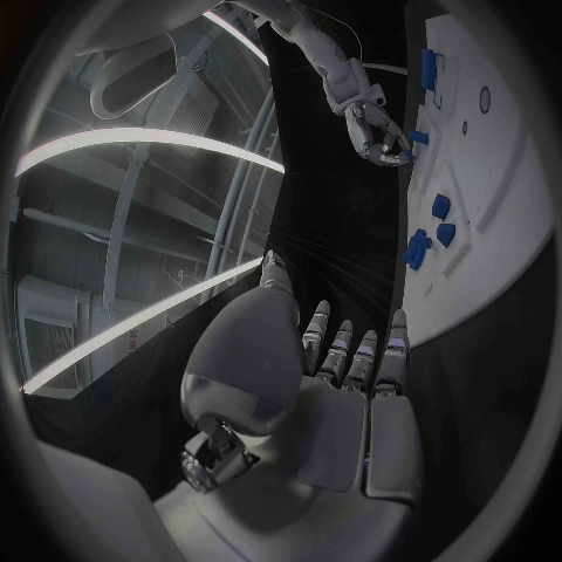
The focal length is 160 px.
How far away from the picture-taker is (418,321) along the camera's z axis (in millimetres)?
133

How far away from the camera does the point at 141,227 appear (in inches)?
58.74
